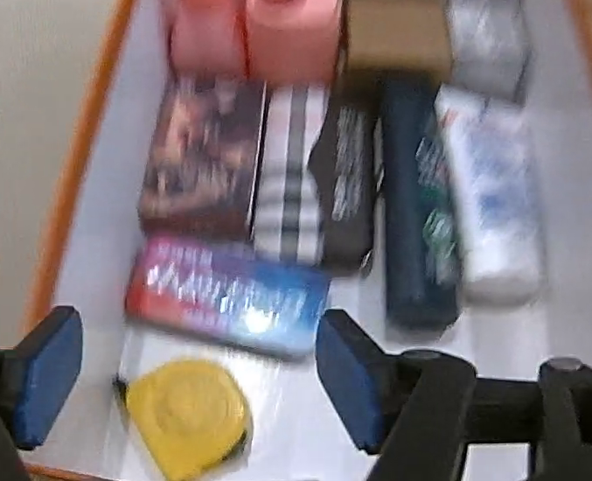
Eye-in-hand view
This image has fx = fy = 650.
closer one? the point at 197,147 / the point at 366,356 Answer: point at 366,356
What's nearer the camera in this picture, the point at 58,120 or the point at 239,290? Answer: point at 239,290
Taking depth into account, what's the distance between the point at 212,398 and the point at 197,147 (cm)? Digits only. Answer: 12.9
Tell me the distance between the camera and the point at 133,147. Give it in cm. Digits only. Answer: 29.5
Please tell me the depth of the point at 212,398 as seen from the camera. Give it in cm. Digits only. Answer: 26.0
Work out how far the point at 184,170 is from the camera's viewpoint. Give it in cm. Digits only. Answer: 31.6
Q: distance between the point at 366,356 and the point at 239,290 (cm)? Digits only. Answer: 19.4
